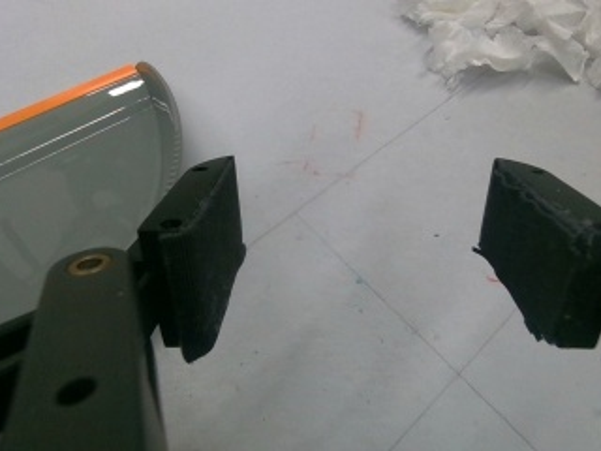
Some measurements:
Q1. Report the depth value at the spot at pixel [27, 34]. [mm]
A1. 261 mm.

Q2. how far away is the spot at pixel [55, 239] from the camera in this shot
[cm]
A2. 18.2 cm.

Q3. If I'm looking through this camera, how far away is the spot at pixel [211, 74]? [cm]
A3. 23.2 cm.

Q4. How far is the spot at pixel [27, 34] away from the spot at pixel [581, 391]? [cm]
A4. 33.9 cm.

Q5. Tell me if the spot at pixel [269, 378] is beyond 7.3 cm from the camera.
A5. Yes.

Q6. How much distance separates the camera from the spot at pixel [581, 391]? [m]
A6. 0.133 m.

